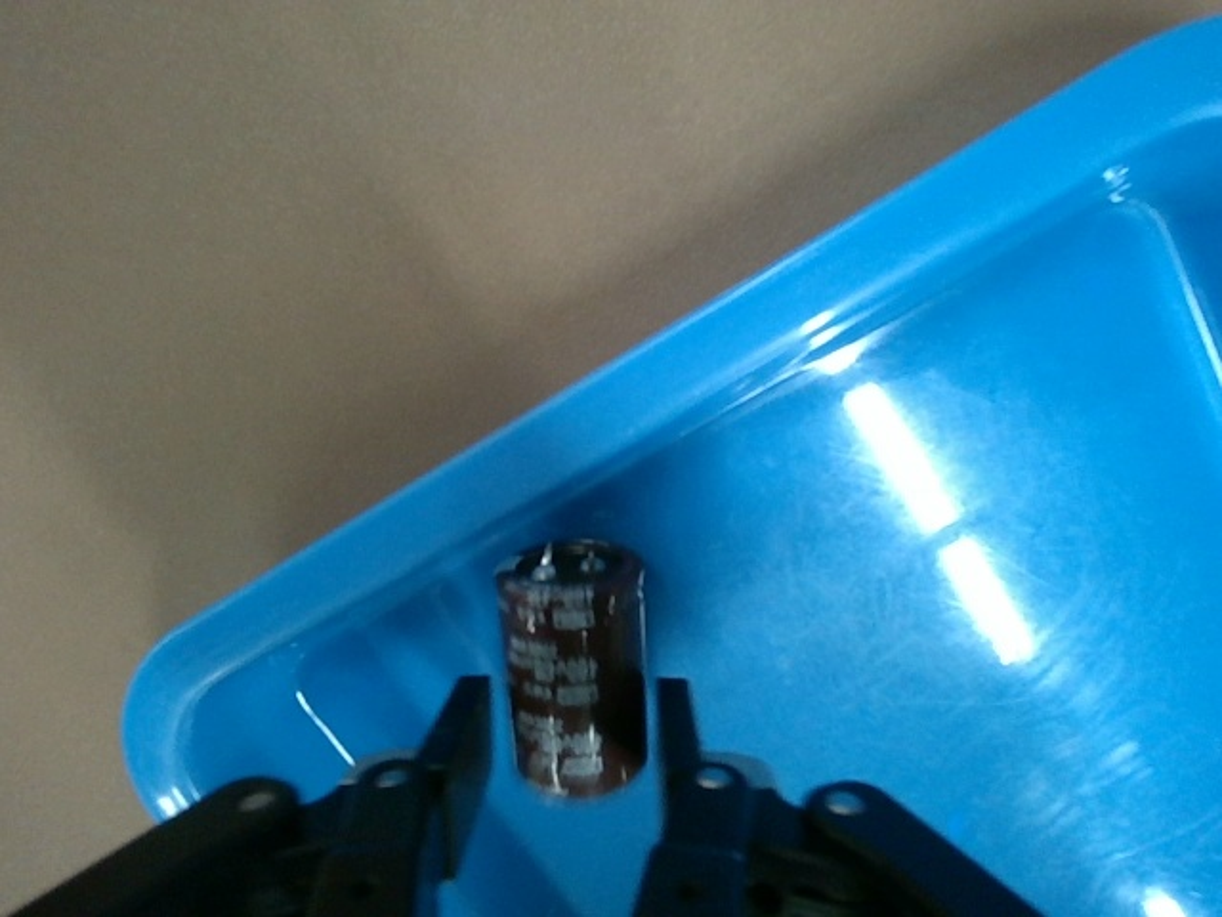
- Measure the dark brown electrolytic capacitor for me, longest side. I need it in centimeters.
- about 4.9 centimetres
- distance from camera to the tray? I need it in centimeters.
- about 14.6 centimetres
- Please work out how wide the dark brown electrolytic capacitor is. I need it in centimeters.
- about 2.6 centimetres
